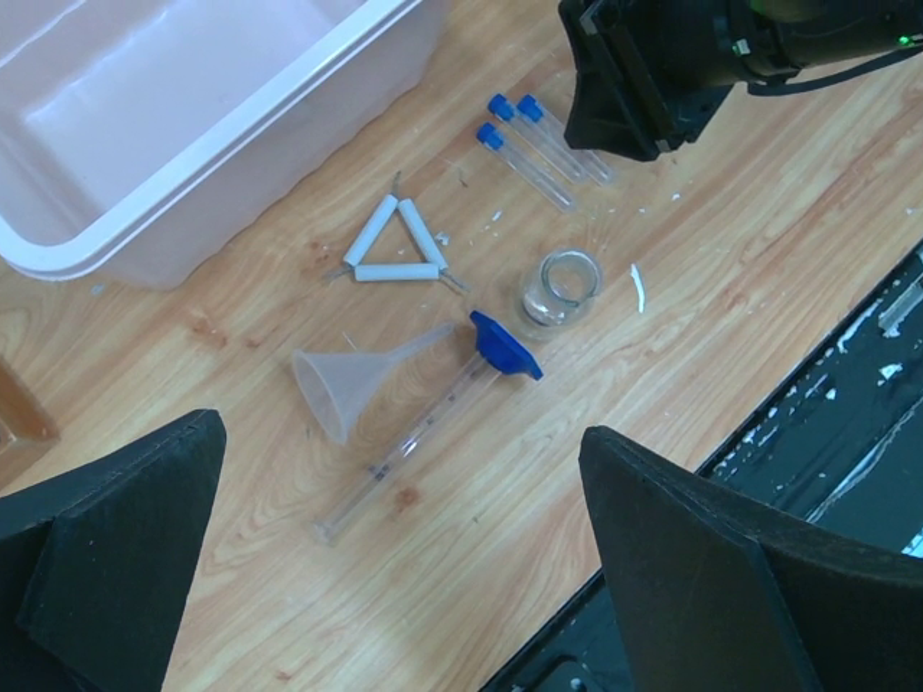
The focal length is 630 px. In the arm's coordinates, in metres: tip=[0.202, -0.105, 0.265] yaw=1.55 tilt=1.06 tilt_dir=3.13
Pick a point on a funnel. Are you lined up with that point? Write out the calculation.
Funnel: pixel (342, 378)
Spot straight below the gripper: (406, 455)
Offset right in the picture ≈ -0.039 m
Offset up in the picture ≈ 0.044 m
Picture right, in the arm's axes = (cos(yaw), sin(yaw)) = (cos(1.55), sin(1.55)) = (0.021, 1.000)
Picture up, in the arm's axes = (-sin(yaw), cos(yaw)) = (-1.000, 0.021)
Move = offset right · picture right + offset up · picture up = -0.039 · (0.021, 1.000) + 0.044 · (-1.000, 0.021) = (-0.045, -0.038) m
New position = tip + move = (0.202, -0.105) + (-0.045, -0.038) = (0.157, -0.143) m
Distance to move = √((-0.045)² + (-0.038)²) = 0.059 m
Lined up (within 0.02 m)? 0.059 ≥ 0.02, so no
